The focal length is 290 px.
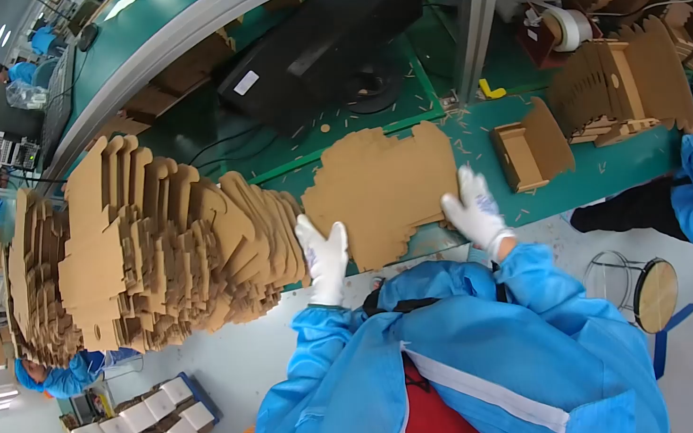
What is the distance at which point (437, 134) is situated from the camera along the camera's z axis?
21.23 inches

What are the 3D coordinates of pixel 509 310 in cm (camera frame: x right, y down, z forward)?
(19.9, 11.1, 30.0)

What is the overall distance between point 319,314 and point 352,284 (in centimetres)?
105.7

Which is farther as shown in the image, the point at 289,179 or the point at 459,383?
the point at 289,179

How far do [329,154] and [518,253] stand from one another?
390mm

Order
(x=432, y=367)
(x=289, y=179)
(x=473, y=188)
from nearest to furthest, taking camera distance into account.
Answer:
(x=432, y=367)
(x=473, y=188)
(x=289, y=179)

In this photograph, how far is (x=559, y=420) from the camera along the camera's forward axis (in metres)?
0.120

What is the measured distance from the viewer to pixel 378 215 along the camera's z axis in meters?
0.531

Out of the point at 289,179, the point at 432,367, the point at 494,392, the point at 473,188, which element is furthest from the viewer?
the point at 289,179

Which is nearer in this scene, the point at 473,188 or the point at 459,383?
the point at 459,383

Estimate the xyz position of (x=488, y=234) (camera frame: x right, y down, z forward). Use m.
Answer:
(0.218, 0.025, 0.411)

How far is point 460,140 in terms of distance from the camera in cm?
61.3

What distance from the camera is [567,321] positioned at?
9.70 inches

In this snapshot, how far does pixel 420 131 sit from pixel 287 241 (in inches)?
12.78

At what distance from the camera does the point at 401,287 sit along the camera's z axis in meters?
0.467

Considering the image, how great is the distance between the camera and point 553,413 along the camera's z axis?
0.126 metres

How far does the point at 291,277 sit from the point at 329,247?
0.374 ft

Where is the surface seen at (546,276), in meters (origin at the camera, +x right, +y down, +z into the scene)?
(0.278, 0.079, 0.329)

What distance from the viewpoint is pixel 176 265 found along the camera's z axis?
1.065ft

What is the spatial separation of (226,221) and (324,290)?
0.197 m

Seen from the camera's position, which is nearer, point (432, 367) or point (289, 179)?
point (432, 367)

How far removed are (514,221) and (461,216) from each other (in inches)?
8.62

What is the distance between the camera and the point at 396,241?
52.5 cm
